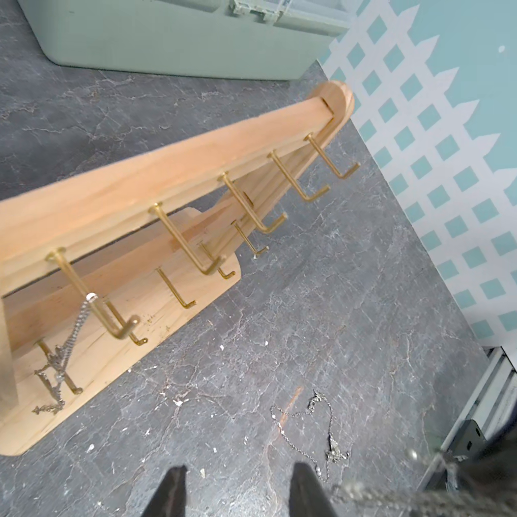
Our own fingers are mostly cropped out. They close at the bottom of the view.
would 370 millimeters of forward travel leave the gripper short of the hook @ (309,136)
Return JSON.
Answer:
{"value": false}
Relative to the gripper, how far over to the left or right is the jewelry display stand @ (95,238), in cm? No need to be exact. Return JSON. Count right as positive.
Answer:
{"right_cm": -5}
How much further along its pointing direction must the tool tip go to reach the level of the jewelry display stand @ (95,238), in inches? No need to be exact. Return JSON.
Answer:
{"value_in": 2}
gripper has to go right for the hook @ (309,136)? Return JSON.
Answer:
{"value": true}
